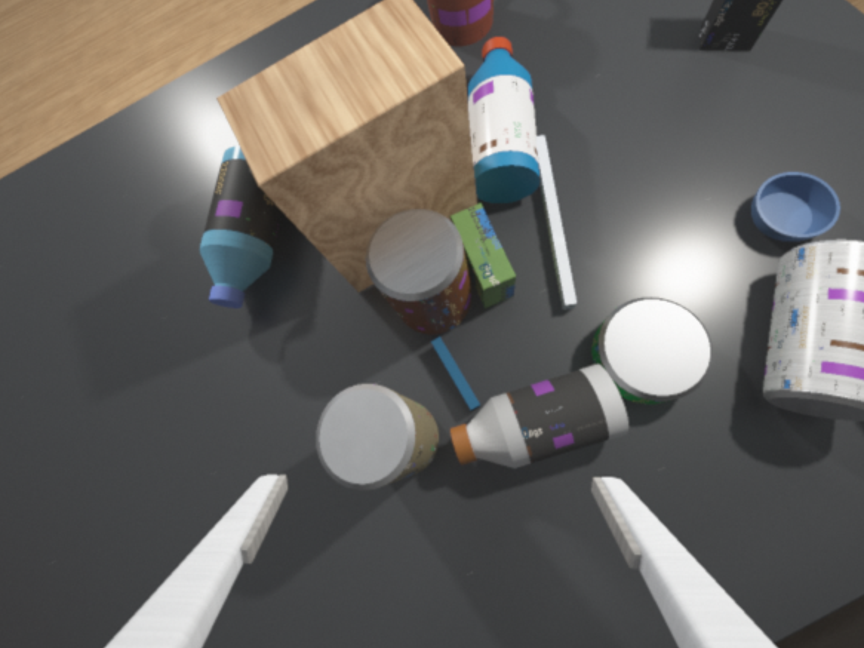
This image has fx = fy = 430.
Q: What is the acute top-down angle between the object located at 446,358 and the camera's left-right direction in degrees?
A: 61 degrees
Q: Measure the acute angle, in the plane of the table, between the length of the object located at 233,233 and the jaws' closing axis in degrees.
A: 85 degrees
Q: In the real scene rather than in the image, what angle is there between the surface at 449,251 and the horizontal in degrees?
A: 2 degrees
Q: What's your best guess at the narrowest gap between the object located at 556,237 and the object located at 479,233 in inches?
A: 1.7 inches
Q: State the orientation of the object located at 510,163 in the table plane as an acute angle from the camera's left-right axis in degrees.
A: 90 degrees
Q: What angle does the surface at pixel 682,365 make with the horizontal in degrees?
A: 0 degrees
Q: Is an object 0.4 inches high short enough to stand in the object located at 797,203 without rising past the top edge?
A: Yep
